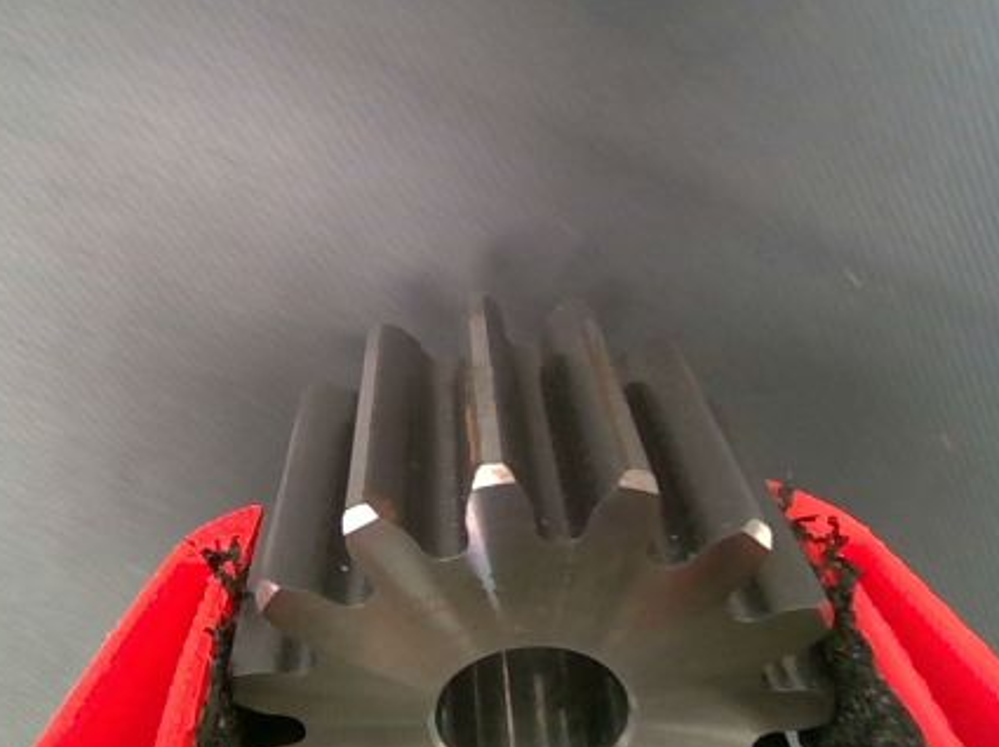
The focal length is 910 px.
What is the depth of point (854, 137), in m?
0.103
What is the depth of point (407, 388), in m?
0.090
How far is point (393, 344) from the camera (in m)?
0.097
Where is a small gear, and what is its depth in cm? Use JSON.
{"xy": [539, 618], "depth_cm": 6.9}
